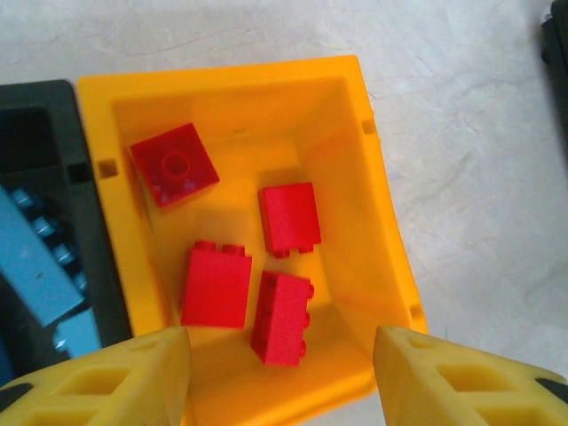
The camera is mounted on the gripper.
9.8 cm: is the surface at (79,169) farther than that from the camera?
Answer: Yep.
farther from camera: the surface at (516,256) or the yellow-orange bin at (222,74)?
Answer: The surface at (516,256) is deeper.
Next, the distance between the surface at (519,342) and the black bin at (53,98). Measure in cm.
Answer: Approximately 34.5 cm.
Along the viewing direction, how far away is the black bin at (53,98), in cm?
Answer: I'd estimate 12.2 cm.
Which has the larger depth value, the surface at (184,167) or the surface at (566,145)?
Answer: That's the surface at (566,145).
